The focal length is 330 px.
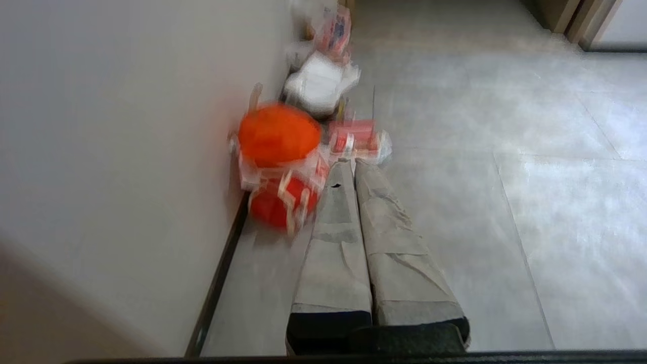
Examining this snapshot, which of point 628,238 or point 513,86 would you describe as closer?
point 628,238

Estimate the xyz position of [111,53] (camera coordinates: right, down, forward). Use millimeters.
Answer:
(-281, -176, 435)

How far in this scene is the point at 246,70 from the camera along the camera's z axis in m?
0.931

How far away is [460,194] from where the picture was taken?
3.278ft

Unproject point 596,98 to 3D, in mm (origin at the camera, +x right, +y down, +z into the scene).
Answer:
(1099, -357, 1322)

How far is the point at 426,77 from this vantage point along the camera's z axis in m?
1.463

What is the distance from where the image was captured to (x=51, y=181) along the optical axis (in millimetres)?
365

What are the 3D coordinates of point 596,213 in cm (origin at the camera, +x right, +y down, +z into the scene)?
(77.9, 7.6, 93.7)

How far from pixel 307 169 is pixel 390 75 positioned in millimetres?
906

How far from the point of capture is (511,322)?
0.739m

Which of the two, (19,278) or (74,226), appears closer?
(19,278)

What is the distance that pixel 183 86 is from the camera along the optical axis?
615 mm

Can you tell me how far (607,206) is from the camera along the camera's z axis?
95.2cm

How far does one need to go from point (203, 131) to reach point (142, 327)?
1.272ft

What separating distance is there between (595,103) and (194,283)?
5.152 feet

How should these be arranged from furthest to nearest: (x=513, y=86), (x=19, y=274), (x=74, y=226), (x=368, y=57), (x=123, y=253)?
(x=368, y=57), (x=513, y=86), (x=123, y=253), (x=74, y=226), (x=19, y=274)

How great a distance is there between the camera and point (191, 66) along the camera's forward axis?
63.4 cm

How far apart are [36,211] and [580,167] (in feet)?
4.404

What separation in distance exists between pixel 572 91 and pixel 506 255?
3.083 feet

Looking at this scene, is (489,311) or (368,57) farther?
(368,57)

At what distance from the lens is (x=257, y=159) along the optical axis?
2.450 feet

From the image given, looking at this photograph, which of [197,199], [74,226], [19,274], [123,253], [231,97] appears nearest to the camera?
[19,274]

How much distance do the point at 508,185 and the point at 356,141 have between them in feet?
1.611
